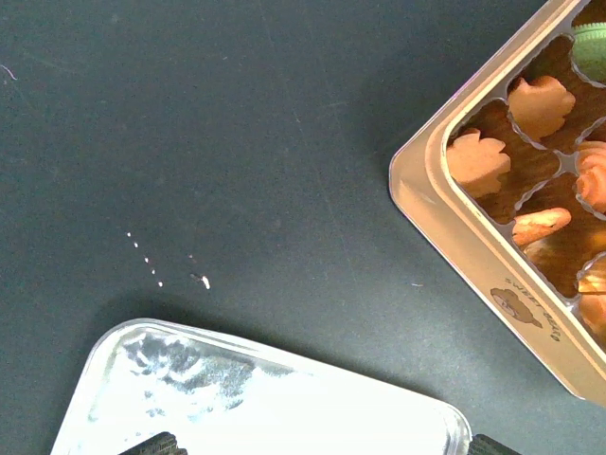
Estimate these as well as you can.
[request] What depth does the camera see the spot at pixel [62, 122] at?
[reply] 18.8 centimeters
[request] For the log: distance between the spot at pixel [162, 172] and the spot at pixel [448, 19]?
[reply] 17.0 centimeters
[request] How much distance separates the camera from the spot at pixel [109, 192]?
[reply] 18.9 centimeters
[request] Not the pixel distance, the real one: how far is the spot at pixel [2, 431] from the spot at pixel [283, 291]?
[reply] 13.2 centimeters
